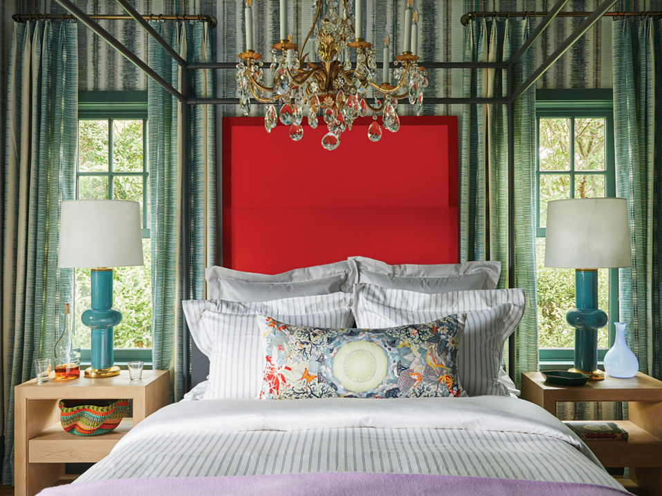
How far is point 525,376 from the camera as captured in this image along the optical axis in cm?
296

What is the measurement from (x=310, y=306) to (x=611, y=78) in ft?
7.26

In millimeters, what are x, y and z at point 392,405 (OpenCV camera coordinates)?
(212, 541, 1996)

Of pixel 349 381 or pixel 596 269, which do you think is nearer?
pixel 349 381

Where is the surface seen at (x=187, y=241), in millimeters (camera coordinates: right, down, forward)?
(-761, -35, 3158)

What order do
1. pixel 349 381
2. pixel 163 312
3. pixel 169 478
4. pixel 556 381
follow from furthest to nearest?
pixel 163 312 > pixel 556 381 > pixel 349 381 > pixel 169 478

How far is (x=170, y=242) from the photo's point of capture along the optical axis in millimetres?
3325

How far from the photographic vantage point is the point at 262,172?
330 cm

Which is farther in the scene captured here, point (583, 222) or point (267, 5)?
point (267, 5)

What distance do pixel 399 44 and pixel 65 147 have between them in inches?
77.1

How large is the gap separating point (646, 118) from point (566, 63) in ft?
1.79

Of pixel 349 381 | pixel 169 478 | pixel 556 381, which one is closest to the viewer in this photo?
pixel 169 478

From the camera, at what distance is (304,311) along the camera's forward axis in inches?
104

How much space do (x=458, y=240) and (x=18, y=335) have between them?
2470 millimetres

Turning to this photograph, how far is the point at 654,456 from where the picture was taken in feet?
8.64

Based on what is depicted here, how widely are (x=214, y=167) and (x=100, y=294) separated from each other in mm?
900

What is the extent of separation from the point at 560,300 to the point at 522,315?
999 millimetres

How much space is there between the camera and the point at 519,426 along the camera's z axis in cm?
189

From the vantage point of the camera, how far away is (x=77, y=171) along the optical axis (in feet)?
11.5

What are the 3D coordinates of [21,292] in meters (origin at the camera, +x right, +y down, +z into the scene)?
(-1.68, 0.24, 3.26)

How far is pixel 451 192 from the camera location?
10.7 feet

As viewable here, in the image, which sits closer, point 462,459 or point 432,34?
point 462,459

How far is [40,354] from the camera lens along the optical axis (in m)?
3.29
